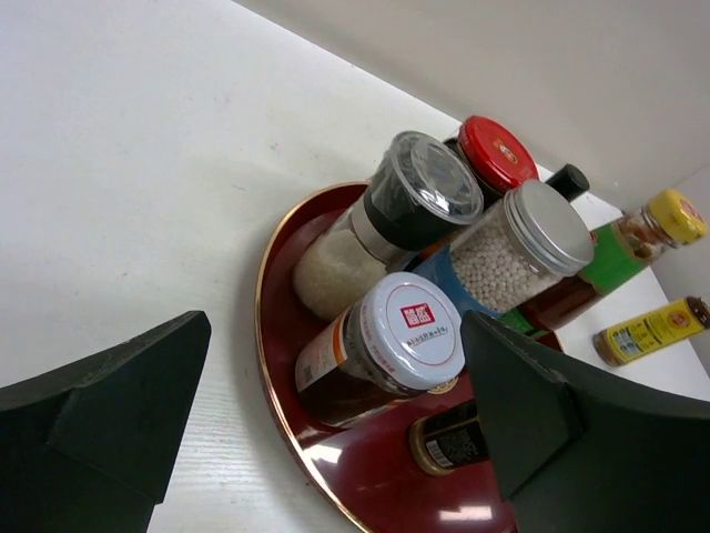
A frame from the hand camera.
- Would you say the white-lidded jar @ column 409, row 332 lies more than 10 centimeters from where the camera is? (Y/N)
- Y
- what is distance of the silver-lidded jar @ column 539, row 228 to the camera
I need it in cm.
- It's about 22.2 centimeters away.
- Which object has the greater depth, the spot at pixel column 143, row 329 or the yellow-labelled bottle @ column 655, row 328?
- The yellow-labelled bottle @ column 655, row 328 is further away.
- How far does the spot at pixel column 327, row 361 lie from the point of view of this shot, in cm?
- Maybe 23.5 centimeters.
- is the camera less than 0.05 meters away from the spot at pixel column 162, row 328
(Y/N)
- N
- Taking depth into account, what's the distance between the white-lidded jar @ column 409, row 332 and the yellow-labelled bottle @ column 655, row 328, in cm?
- Around 37.2 centimeters.
